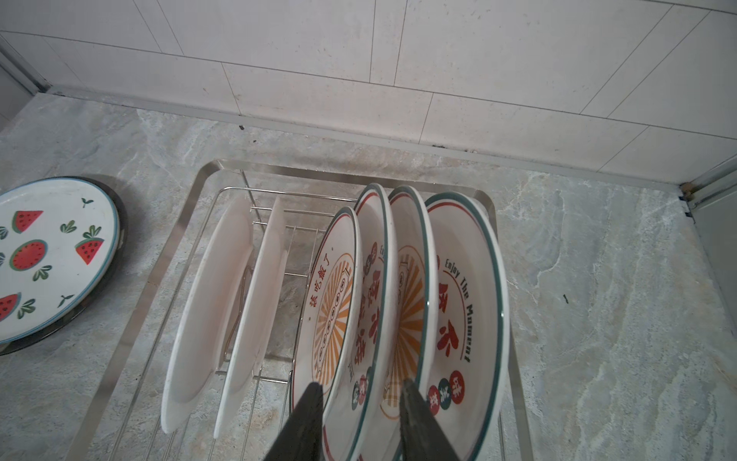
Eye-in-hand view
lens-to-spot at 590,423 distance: 282 millimeters
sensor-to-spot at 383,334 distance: 119 millimeters
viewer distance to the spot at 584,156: 429 millimeters
